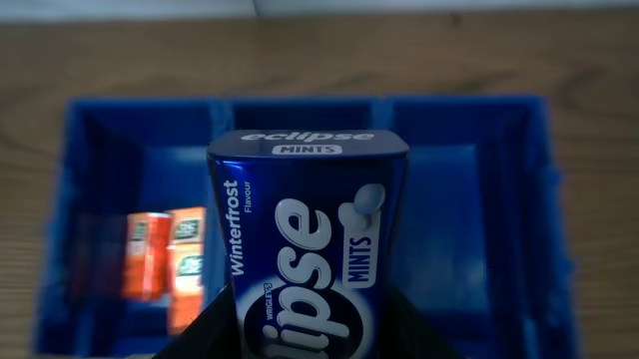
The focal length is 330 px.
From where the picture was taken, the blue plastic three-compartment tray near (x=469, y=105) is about 20.8cm away.
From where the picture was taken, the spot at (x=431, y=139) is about 26.4cm away.
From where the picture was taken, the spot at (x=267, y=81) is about 30.0cm away.
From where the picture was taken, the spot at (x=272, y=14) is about 31.4cm away.
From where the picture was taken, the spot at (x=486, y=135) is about 25.6cm away.
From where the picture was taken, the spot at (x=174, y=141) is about 26.3cm away.
